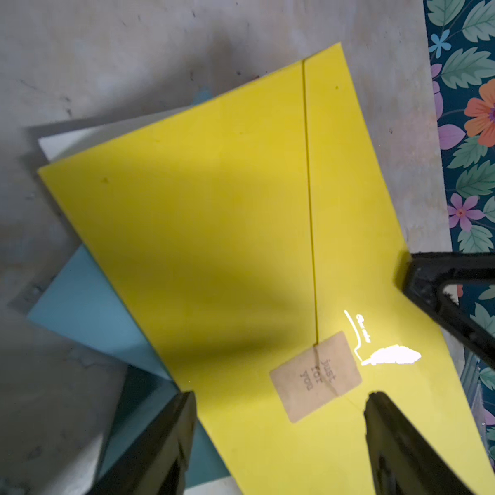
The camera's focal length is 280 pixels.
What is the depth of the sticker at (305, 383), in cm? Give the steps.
Real span: about 3.5 cm
Edges: (280, 398), (352, 357)
Span in the image = sqrt((352 - 280)^2 + (398 - 357)^2) = 83 px
Depth = focal length * real span / span in the image = 280 * 3.5 / 83 = 11.8 cm
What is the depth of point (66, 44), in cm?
9.2
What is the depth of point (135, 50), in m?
0.11
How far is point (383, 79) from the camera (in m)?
0.27
